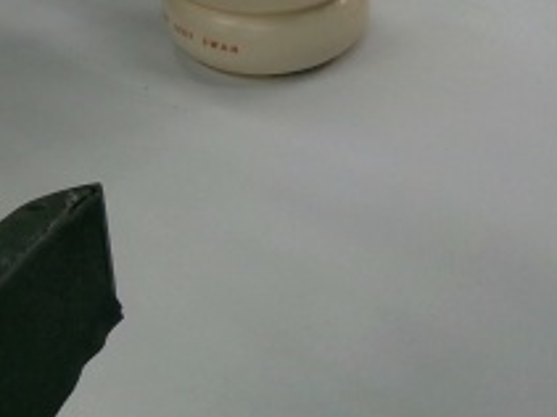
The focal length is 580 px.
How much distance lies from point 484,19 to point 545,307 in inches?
7.32

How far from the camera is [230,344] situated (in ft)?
0.587

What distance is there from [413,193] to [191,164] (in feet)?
0.291

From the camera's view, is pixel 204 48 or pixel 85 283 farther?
pixel 204 48

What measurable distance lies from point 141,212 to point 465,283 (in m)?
0.118

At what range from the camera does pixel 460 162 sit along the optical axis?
0.744ft

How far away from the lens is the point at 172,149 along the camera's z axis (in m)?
0.241

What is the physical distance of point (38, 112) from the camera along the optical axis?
0.859 feet

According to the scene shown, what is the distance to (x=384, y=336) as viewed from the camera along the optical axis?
0.177 meters

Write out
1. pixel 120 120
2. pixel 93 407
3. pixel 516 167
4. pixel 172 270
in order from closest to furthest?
pixel 93 407 < pixel 172 270 < pixel 516 167 < pixel 120 120

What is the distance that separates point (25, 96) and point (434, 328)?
0.209m

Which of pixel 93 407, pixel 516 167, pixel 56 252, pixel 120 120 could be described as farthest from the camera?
pixel 120 120

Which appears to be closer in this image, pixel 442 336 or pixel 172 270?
pixel 442 336

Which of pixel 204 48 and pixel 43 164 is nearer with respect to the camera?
pixel 43 164

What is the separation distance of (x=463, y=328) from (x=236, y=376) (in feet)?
0.232

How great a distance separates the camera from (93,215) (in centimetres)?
8.5

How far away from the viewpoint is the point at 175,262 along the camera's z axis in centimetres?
20.1

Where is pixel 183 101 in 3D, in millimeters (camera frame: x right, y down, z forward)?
(-43, -49, 263)

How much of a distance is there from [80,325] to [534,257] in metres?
0.160

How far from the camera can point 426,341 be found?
175 millimetres

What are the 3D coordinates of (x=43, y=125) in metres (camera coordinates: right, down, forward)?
(-0.101, -0.036, 0.255)

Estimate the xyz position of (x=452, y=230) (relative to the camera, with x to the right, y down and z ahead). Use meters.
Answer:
(0.063, 0.008, 0.203)

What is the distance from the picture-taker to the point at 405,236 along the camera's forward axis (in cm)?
20.3
